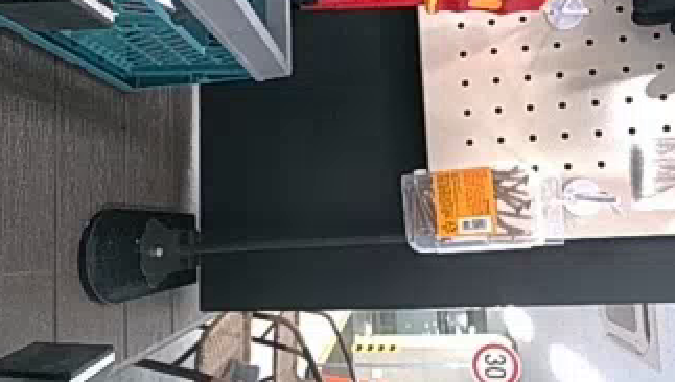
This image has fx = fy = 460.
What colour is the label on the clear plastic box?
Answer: Orange
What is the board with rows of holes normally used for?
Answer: Hanging tools and other items
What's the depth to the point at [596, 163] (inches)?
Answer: Approx. 16.7 inches
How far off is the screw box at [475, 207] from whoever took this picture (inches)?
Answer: Approx. 13.4 inches
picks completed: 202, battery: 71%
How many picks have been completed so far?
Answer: So far, 202 picks have been completed.
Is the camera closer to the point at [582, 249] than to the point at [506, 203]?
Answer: No
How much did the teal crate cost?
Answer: Can't tell from the photo
